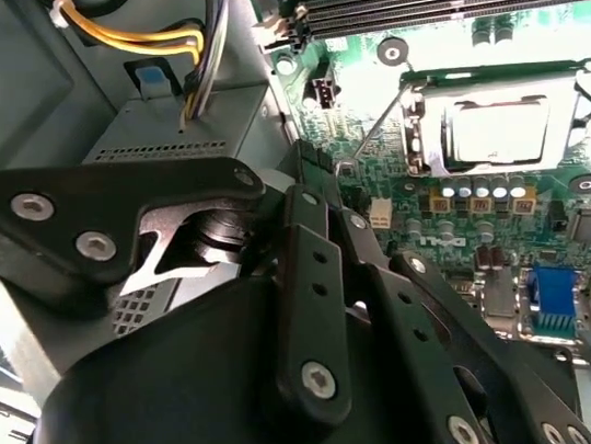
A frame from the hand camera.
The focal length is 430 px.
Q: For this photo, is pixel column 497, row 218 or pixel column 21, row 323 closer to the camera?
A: pixel column 21, row 323
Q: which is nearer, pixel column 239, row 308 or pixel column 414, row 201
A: pixel column 239, row 308
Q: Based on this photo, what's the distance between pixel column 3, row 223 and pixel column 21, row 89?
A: 0.155 metres
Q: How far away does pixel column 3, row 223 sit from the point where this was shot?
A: 0.067 metres
